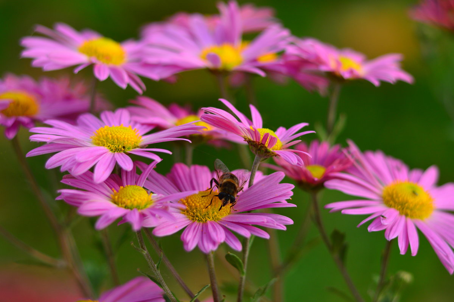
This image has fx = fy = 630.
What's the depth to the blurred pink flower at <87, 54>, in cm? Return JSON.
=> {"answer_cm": 22}
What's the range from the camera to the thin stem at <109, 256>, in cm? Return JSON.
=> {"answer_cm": 19}
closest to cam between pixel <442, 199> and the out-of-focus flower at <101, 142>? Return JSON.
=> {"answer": "out-of-focus flower at <101, 142>"}
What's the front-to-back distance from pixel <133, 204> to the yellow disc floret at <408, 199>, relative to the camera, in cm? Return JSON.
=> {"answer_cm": 3}
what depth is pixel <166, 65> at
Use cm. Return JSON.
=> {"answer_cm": 21}
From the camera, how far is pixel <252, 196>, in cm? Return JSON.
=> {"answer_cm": 17}
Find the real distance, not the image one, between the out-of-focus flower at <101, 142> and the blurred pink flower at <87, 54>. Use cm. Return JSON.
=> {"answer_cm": 6}
